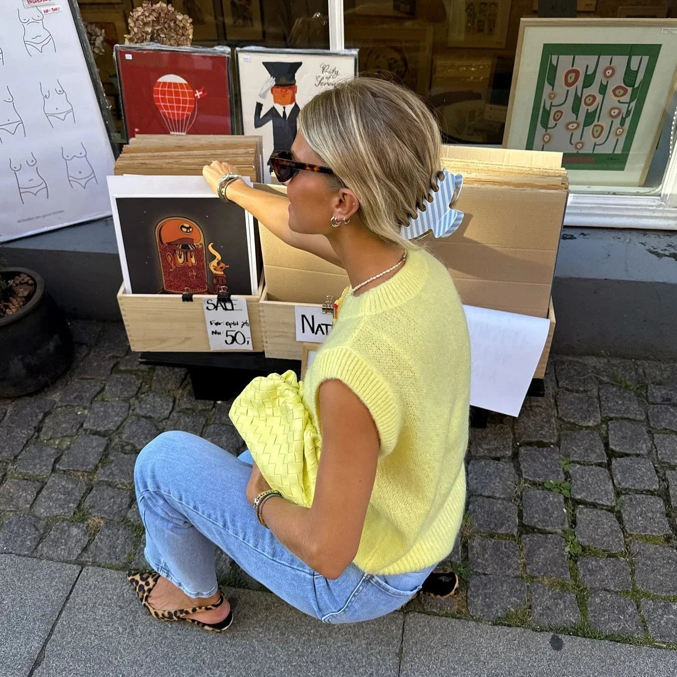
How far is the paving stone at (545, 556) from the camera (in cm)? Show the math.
Opposite edges: (524, 556), (566, 556)
Physical size ≈ 16.7 cm
Size in pixels = 566 - 524 = 42 px
Focal length ≈ 600 px
Depth = focal length · physical size / size in pixels = 600 · 16.7 / 42 = 238.6 cm
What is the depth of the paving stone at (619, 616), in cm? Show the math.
Opposite edges: (588, 618), (639, 618)
Physical size ≈ 18.6 cm
Size in pixels = 639 - 588 = 51 px
Depth = focal length · physical size / size in pixels = 600 · 18.6 / 51 = 218.8 cm
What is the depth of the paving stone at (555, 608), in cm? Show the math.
Opposite edges: (531, 611), (579, 611)
Physical size ≈ 17.7 cm
Size in pixels = 579 - 531 = 48 px
Depth = focal length · physical size / size in pixels = 600 · 17.7 / 48 = 221.2 cm
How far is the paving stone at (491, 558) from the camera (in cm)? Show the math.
Opposite edges: (468, 556), (519, 556)
Physical size ≈ 20.0 cm
Size in pixels = 519 - 468 = 51 px
Depth = focal length · physical size / size in pixels = 600 · 20.0 / 51 = 235.3 cm
